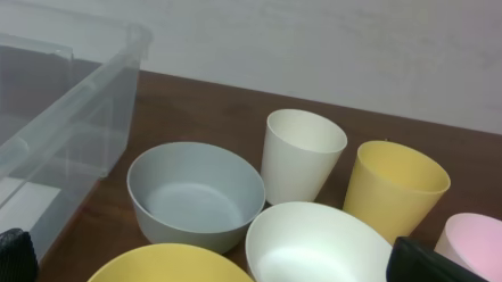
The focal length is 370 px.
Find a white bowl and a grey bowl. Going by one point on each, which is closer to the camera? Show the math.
White bowl: pixel (319, 254), depth ≈ 31.8 cm
Grey bowl: pixel (195, 185), depth ≈ 38.0 cm
Compare the depths: 31.8 < 38.0
Closer to the camera: white bowl
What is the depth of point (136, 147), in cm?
43.4
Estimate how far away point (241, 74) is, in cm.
60.9
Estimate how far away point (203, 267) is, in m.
0.254
